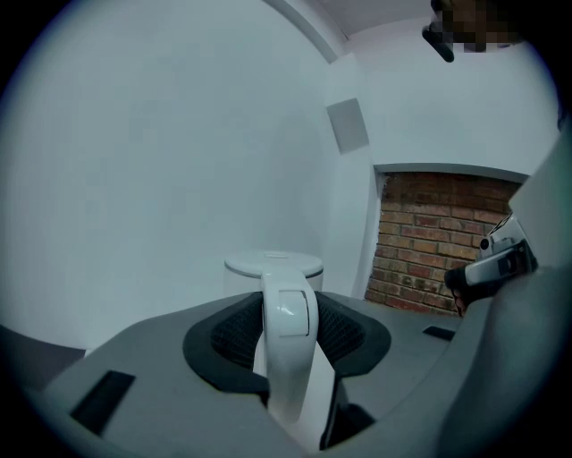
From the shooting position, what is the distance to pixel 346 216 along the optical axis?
0.543 meters

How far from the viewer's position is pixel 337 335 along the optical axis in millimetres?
65

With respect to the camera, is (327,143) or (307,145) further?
(327,143)

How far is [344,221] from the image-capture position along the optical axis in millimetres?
547

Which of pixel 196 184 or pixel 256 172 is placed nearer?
pixel 196 184

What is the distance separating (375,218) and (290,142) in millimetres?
535

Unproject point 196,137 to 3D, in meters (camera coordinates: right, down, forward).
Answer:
(-0.165, -0.171, 0.201)

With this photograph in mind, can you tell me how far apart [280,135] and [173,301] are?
478mm

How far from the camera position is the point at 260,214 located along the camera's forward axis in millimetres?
331

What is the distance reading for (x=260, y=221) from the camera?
1.096ft

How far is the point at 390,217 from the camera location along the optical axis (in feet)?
1.867

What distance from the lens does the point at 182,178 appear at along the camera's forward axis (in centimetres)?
20.1

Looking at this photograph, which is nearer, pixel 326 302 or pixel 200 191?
pixel 326 302

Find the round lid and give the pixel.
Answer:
(250, 261)

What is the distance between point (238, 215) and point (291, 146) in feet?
0.873

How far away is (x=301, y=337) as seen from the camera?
76 mm

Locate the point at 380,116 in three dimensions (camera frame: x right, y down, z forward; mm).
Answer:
(486, -561, 478)

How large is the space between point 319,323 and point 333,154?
0.642m
